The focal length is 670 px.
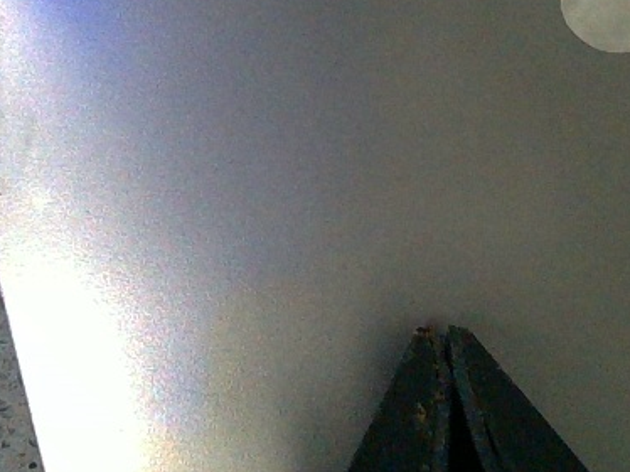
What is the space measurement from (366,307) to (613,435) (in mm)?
42

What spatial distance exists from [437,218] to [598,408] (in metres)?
0.04

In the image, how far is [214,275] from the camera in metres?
0.10

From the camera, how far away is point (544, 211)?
0.10m

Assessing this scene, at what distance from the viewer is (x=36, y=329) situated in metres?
0.10

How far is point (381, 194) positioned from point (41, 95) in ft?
0.17

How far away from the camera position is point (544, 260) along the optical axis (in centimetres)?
10.1

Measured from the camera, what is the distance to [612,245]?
101mm

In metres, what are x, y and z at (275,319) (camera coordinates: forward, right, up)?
(0.100, -0.006, -0.012)

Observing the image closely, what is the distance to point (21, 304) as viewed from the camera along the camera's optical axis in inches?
3.97

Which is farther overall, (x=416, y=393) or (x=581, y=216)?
(x=581, y=216)

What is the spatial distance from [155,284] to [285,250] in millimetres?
19

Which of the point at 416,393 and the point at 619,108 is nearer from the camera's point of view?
the point at 416,393

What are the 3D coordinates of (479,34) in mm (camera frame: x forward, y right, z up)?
(103, 26, 32)

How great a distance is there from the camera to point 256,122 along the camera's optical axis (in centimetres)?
10.1

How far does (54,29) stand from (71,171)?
0.02m

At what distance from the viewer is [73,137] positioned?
10.1 cm

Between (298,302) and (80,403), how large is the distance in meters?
0.03

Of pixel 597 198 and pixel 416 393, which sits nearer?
pixel 416 393

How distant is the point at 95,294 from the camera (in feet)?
0.33

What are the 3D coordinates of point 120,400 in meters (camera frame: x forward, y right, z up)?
(0.099, -0.027, -0.023)
